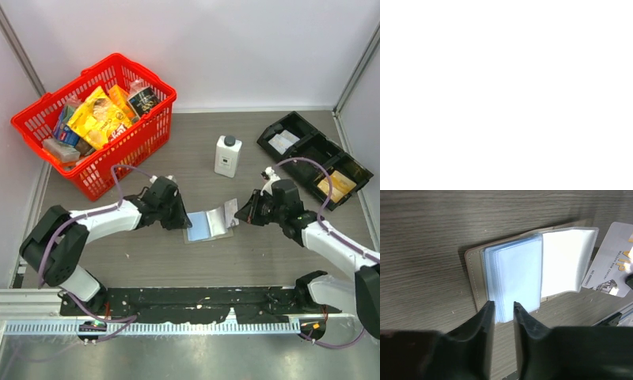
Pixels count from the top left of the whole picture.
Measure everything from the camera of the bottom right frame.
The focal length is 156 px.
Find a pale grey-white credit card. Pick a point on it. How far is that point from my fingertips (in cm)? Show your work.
Where the fingertips would meet: at (503, 304), depth ≈ 14.9 cm
Pale grey-white credit card: at (611, 261), depth ≈ 17.5 cm
Ahead = object depth − fingertip depth = 17.5 − 14.9 = 2.6 cm
Right of the fingertips ≈ 12.3 cm
Down from the fingertips ≈ -4.6 cm
Straight-line distance = √(ahead² + right² + down²) = √(2.6² + 12.3² + (-4.6)²) = 13.4 cm
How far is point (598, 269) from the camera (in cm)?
18.7
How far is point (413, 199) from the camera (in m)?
0.101
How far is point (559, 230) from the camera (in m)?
0.173
